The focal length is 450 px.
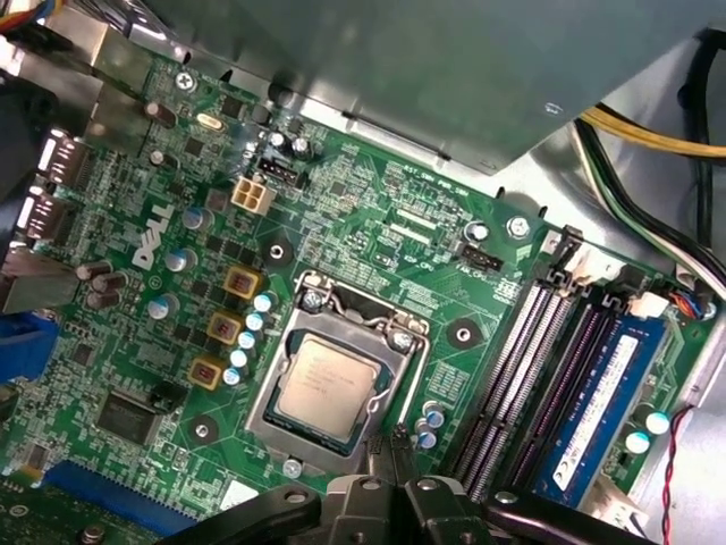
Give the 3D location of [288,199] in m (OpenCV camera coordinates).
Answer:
(-0.028, -0.029, 0.167)

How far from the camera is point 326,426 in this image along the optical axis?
0.543ft

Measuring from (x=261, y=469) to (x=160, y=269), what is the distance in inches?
3.39

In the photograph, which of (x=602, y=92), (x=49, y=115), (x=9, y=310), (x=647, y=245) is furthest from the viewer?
(x=647, y=245)

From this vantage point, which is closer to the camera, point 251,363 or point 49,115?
point 49,115

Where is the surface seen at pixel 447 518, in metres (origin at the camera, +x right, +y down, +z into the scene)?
(0.017, 0.048, 0.090)

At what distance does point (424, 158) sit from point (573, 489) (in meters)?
0.122

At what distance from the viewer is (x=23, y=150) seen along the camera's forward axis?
4.43 inches

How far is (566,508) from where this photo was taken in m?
0.101

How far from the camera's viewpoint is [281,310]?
168 millimetres

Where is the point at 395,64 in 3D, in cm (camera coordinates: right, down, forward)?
(0.8, -5.2, 10.9)

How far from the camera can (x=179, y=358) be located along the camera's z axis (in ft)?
0.565

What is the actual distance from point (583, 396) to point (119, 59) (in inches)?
7.66

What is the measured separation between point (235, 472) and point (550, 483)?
0.116 metres

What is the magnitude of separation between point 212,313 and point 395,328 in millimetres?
69

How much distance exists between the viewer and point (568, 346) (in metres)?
0.158

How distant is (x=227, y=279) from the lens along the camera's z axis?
162mm

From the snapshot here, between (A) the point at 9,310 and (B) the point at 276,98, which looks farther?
(B) the point at 276,98

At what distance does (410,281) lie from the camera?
0.166m

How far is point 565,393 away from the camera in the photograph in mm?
157

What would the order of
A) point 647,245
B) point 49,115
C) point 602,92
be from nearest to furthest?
1. point 602,92
2. point 49,115
3. point 647,245

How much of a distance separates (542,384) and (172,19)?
0.180 metres
